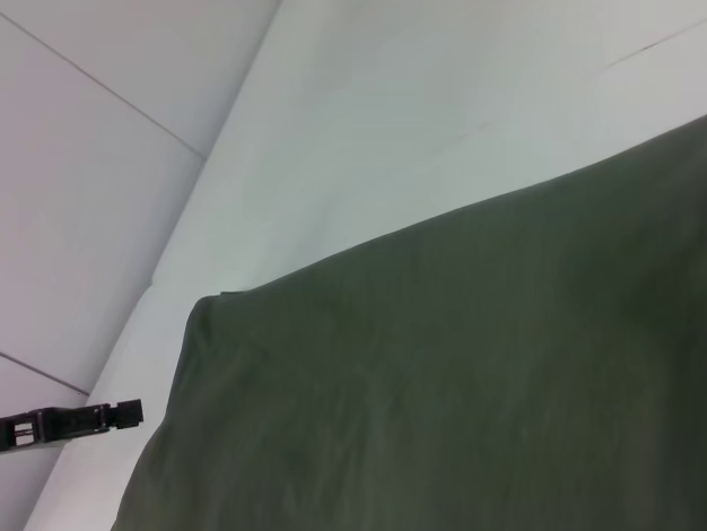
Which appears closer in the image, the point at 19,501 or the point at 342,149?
the point at 342,149

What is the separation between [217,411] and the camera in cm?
53.5

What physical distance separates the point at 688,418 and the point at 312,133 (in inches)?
21.45

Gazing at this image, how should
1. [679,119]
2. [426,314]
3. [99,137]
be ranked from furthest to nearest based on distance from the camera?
[99,137]
[426,314]
[679,119]

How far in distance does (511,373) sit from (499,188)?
0.133 m

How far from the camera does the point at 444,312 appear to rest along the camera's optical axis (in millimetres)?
390

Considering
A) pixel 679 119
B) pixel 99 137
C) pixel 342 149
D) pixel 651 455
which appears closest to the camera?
pixel 651 455

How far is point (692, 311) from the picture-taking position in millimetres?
268

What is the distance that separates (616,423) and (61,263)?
2.583 ft

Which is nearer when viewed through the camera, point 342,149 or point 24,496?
point 342,149

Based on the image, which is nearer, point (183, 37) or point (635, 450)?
point (635, 450)

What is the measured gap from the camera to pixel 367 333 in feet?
1.443

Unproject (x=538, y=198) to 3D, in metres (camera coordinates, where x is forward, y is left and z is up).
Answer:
(0.379, -0.102, 0.037)

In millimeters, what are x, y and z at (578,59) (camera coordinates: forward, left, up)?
(422, -138, 126)

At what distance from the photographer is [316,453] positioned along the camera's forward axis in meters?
0.413

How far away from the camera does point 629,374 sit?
275mm

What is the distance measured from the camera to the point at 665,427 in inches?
9.91

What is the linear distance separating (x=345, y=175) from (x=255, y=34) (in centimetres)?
63.3

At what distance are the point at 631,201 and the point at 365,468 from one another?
0.193 metres

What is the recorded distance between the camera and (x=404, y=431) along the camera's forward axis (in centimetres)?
36.2

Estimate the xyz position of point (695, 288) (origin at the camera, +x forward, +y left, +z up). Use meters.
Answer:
(0.273, -0.135, -0.009)

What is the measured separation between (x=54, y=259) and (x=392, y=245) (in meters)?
0.581

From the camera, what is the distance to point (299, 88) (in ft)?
2.788
